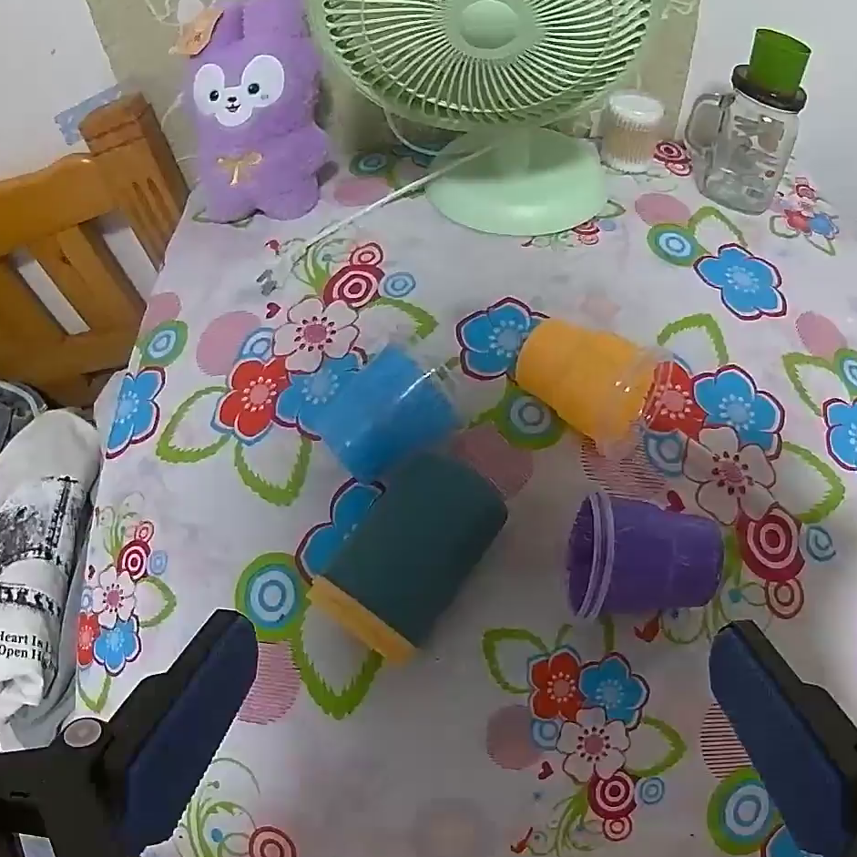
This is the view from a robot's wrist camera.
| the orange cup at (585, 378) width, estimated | 61 millimeters. |
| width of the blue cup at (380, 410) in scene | 76 millimeters. |
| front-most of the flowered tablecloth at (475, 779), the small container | The flowered tablecloth. |
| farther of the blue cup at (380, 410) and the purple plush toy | The purple plush toy. |
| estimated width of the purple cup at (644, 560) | 60 millimeters. |
